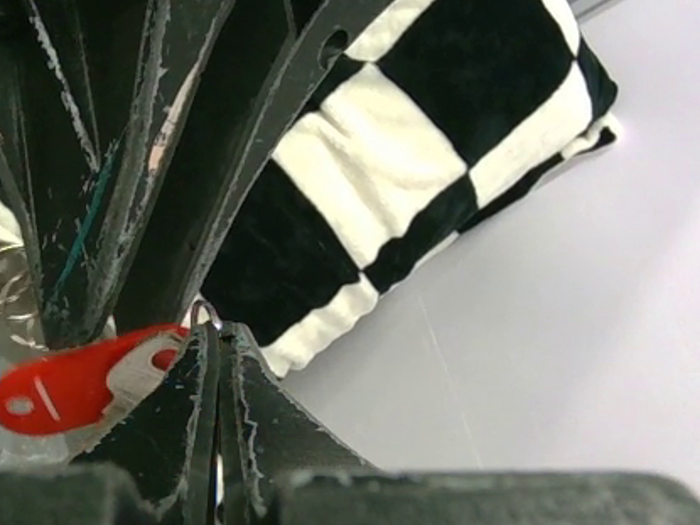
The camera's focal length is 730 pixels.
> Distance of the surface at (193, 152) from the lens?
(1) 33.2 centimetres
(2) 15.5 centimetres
(2)
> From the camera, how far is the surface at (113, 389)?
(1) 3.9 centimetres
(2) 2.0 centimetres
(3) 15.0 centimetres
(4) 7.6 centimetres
(3)
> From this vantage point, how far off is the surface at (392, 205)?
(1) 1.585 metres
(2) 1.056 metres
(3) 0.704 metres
(3)
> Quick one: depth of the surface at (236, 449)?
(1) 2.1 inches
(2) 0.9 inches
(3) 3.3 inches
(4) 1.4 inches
(3)
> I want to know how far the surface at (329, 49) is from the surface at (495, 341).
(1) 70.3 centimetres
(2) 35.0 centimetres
(1)
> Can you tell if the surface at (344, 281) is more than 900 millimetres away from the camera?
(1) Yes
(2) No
(2)
